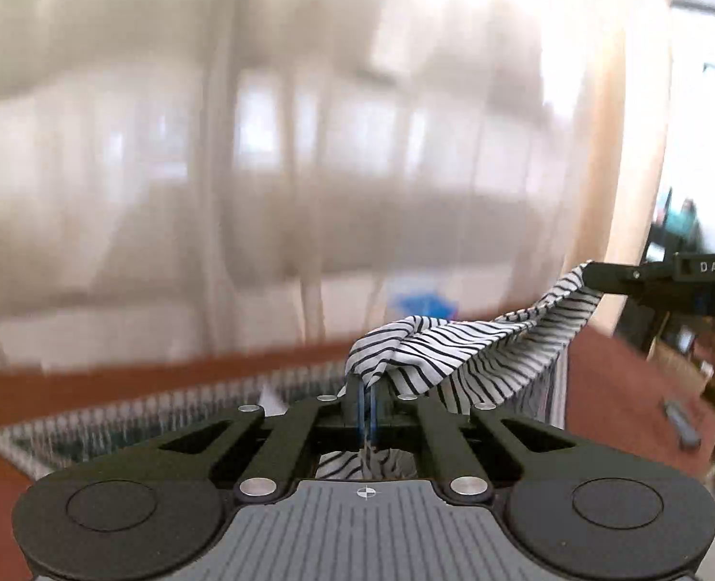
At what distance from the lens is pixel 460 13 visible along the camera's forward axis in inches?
20.42

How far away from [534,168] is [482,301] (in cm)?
35.5

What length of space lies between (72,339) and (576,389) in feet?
3.21

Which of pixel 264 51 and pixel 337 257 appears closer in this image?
pixel 264 51

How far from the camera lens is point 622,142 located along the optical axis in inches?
31.02

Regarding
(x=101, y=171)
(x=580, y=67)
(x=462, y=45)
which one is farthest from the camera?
(x=580, y=67)

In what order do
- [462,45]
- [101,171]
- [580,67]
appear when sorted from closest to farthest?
[101,171], [462,45], [580,67]

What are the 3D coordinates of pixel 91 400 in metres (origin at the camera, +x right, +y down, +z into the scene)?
(-0.441, 0.178, 0.448)

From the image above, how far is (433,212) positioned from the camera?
2.268 ft

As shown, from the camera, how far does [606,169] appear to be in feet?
2.71

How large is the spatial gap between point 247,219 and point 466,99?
47.6 cm

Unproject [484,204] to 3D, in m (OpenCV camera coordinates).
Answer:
(0.275, -0.188, 0.732)

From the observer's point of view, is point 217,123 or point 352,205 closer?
point 217,123

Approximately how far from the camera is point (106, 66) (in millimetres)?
343

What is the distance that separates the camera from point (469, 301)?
2.743ft

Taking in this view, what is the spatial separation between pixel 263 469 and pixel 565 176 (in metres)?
0.99

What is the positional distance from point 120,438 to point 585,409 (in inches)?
30.72

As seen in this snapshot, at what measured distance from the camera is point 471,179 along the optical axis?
27.30 inches

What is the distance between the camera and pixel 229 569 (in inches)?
1.55

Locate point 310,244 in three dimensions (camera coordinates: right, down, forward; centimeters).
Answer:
(-8.3, -8.0, 62.1)

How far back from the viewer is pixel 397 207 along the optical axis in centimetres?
65.8

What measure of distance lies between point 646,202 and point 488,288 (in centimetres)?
60.1

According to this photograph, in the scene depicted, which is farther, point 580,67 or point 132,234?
point 580,67
